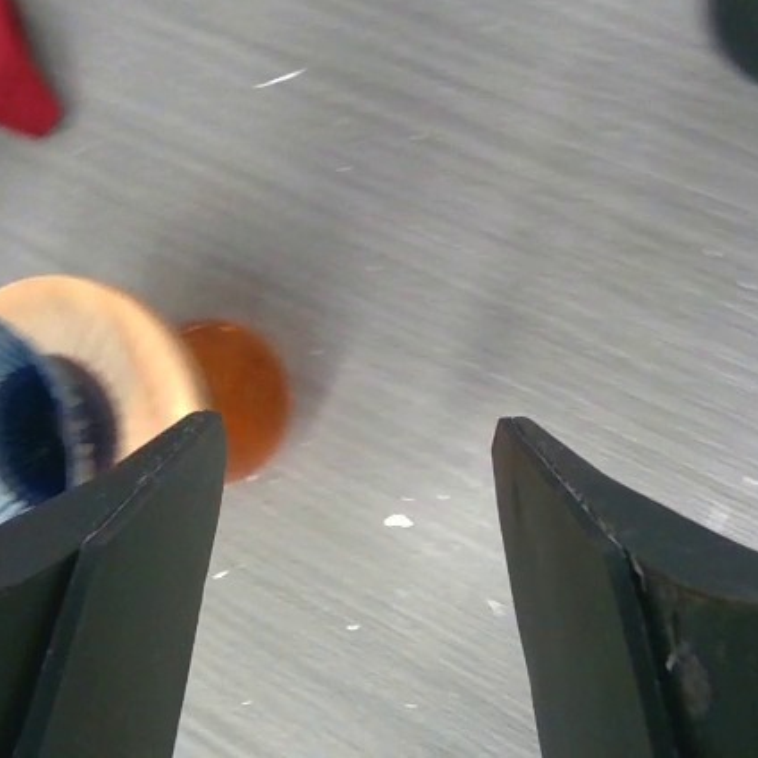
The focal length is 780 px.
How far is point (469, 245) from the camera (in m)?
0.389
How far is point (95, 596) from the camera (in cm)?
8.1
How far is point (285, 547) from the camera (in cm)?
41.7
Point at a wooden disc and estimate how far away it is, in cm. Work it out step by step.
Pixel: (235, 354)
Edge pixels: (222, 320), (267, 459)
Apparent size = √((267 − 222)² + (459 − 320)²) = 146 px
Physical size ≈ 8.0 cm
Distance = focal length × physical size / apparent size = 780 × 8.0 / 146 = 42.7 cm
